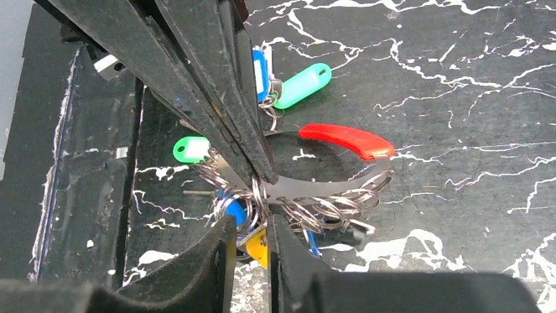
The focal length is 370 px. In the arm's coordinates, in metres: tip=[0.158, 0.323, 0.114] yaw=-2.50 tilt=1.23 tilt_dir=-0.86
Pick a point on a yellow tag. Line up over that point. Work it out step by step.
Yellow tag: at (257, 244)
Spot straight below the gripper: (258, 229)
Offset right in the picture ≈ -0.002 m
Offset up in the picture ≈ -0.006 m
Picture right, in the arm's axes = (cos(yaw), sin(yaw)) = (cos(-2.50), sin(-2.50)) = (-0.801, -0.598)
Picture up, in the arm's axes = (-sin(yaw), cos(yaw)) = (0.598, -0.801)
Move = offset right * picture right + offset up * picture up = -0.002 * (-0.801, -0.598) + (-0.006) * (0.598, -0.801) = (-0.002, 0.006) m
Target = tip + move = (0.158, 0.323) + (-0.002, 0.006) = (0.156, 0.329) m
Distance to move = sqrt((-0.002)^2 + 0.006^2) = 0.006 m
Lined up before the move (within 0.02 m)? 0.006 < 0.02, so yes
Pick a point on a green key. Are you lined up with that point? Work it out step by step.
Green key: at (311, 79)
Spot straight below the gripper: (258, 229)
Offset right in the picture ≈ 0.025 m
Offset up in the picture ≈ 0.120 m
Picture right, in the arm's axes = (cos(yaw), sin(yaw)) = (cos(-2.50), sin(-2.50)) = (-0.801, -0.598)
Picture up, in the arm's axes = (-sin(yaw), cos(yaw)) = (0.598, -0.801)
Move = offset right * picture right + offset up * picture up = 0.025 * (-0.801, -0.598) + 0.120 * (0.598, -0.801) = (0.052, -0.111) m
Target = tip + move = (0.158, 0.323) + (0.052, -0.111) = (0.210, 0.212) m
Distance to move = sqrt(0.052^2 + (-0.111)^2) = 0.123 m
Lined up (within 0.02 m)? 0.123 >= 0.02, so no
